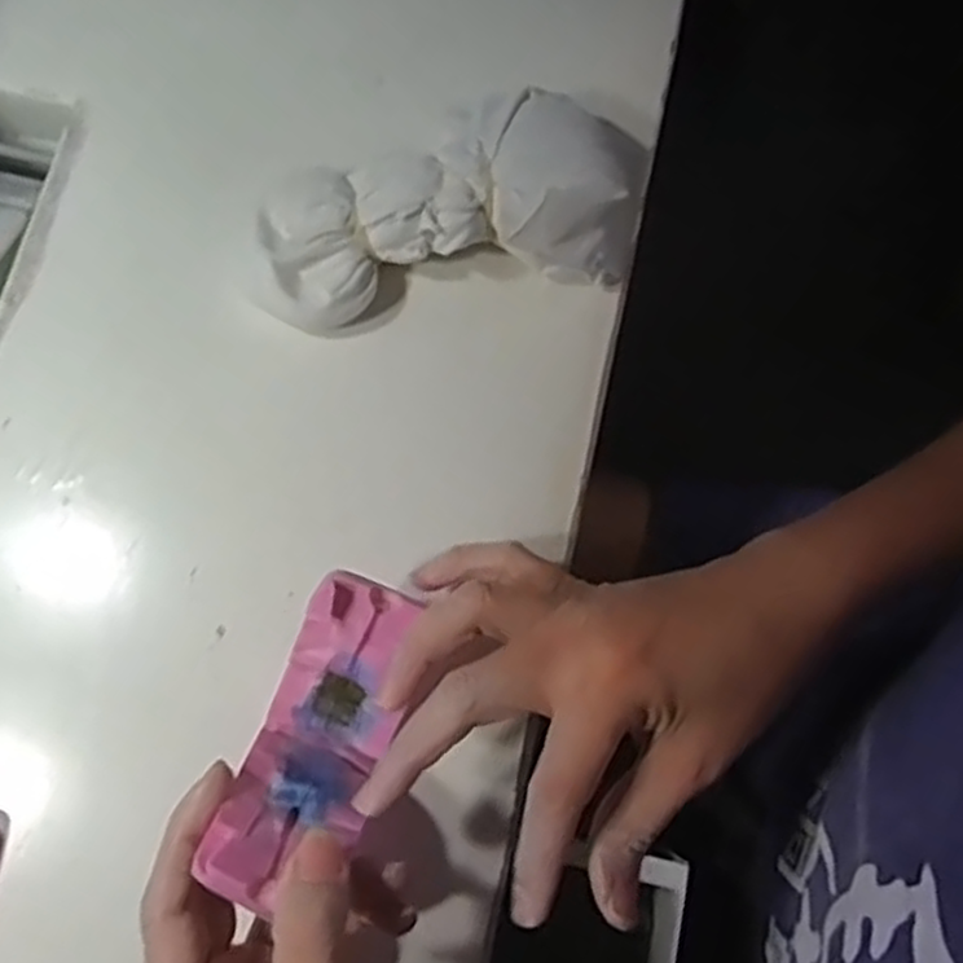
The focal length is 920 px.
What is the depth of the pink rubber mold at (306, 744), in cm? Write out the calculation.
Endpoints: (392, 588), (248, 911)
True size: about 12.3 cm
Apparent size = sqrt((392 - 248)^2 + (911 - 588)^2) = 354 px
Distance from the camera = focal length * true size / apparent size = 920 * 12.3 / 354 = 32.0 cm
